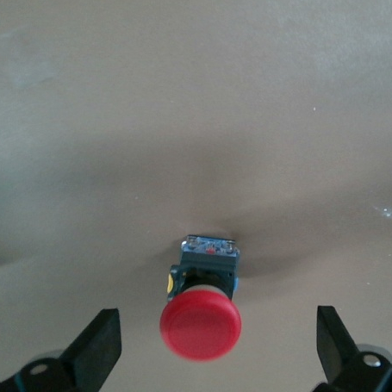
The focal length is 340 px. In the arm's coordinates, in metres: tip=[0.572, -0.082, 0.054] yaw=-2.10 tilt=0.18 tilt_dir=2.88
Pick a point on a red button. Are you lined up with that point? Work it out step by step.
Red button: at (200, 324)
Going straight down, the gripper lands at: (220, 315)
Offset right in the image ≈ -0.010 m
Offset up in the image ≈ 0.003 m
Image right, in the arm's axes = (cos(yaw), sin(yaw)) = (cos(-2.10), sin(-2.10)) = (-0.505, -0.863)
Image up, in the arm's axes = (-sin(yaw), cos(yaw)) = (0.863, -0.505)
Move = offset right × image right + offset up × image up = -0.010 × (-0.505, -0.863) + 0.003 × (0.863, -0.505) = (0.008, 0.007) m
Target = tip + move = (0.572, -0.082) + (0.008, 0.007) = (0.580, -0.075) m
Distance to move = √(0.008² + 0.007²) = 0.011 m
Lined up (within 0.02 m)? 0.011 < 0.02, so yes
